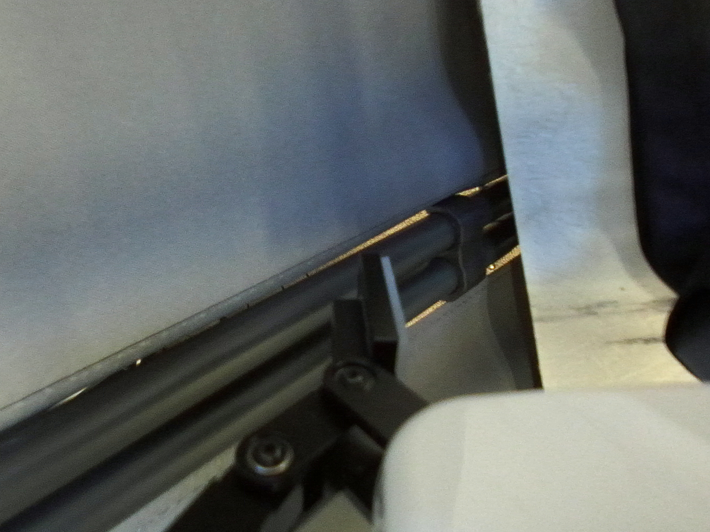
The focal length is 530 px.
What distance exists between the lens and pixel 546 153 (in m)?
0.24

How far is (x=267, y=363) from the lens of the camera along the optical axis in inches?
7.29

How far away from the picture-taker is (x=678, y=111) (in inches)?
7.86

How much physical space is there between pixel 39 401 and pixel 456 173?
0.652 feet

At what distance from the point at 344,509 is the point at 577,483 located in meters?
0.17

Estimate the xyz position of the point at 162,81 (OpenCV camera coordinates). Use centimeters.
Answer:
(-5.9, -5.7, 16.1)

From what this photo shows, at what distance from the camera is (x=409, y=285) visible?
240 mm

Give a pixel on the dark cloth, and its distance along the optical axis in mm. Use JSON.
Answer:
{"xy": [702, 117], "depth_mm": 196}

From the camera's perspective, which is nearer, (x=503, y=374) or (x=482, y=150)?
(x=482, y=150)

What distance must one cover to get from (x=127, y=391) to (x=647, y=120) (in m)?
0.20

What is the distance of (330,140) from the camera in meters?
0.21

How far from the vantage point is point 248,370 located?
17.6 cm

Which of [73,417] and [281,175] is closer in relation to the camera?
[73,417]

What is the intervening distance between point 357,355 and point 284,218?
88 mm

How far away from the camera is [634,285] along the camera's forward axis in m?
0.23

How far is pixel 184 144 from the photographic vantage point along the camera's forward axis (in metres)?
0.16

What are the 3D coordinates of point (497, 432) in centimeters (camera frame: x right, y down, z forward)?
(1.9, 2.3, 7.3)
